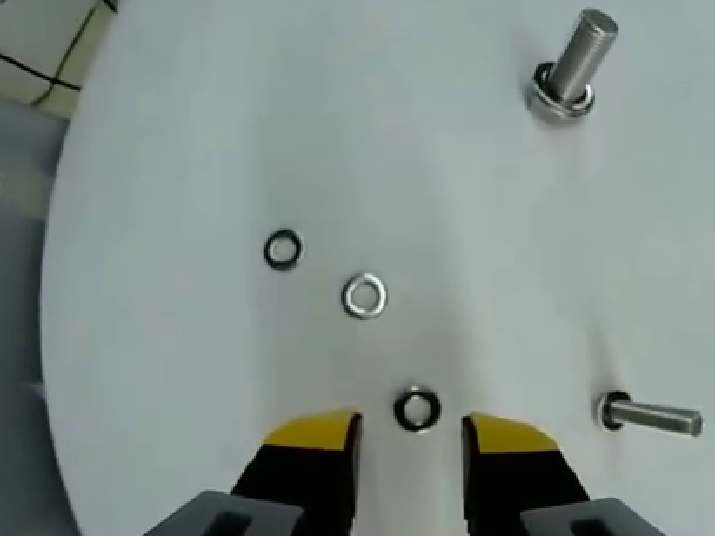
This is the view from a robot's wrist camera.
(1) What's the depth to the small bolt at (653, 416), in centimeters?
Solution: It's roughly 9.3 centimeters from the lens.
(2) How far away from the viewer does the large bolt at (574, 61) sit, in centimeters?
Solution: Somewhere near 12.5 centimeters.
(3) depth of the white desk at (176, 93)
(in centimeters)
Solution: I'd estimate 19.6 centimeters.
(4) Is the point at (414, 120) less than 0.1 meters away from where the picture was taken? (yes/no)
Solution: no
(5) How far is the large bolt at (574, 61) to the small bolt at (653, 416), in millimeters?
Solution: Looks like 151 millimeters.
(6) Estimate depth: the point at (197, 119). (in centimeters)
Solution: That's 18.7 centimeters.
